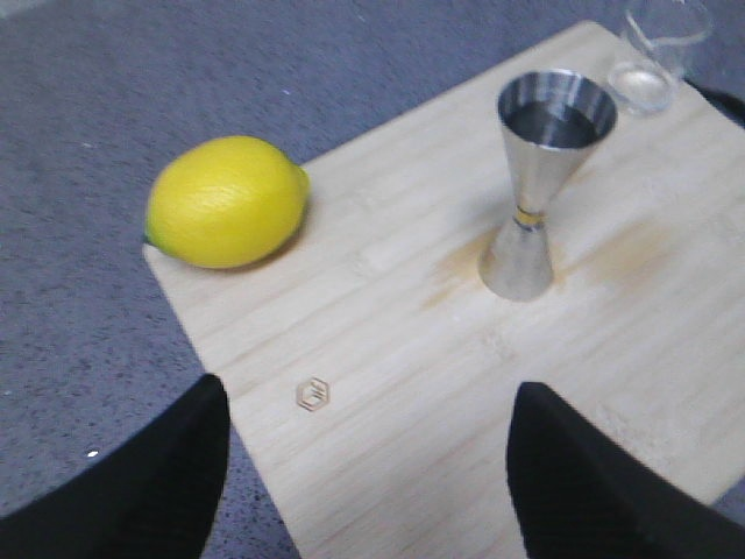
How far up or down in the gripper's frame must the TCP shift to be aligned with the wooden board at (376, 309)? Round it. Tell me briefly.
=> Go 7 centimeters down.
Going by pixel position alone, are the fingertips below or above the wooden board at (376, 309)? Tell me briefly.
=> In the picture, the fingertips are below the wooden board at (376, 309).
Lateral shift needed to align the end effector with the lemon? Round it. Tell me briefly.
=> 7 centimeters to the left, approximately.
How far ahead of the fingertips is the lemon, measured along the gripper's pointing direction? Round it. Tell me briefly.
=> Looks like 18 centimeters.
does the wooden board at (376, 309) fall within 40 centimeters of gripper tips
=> yes
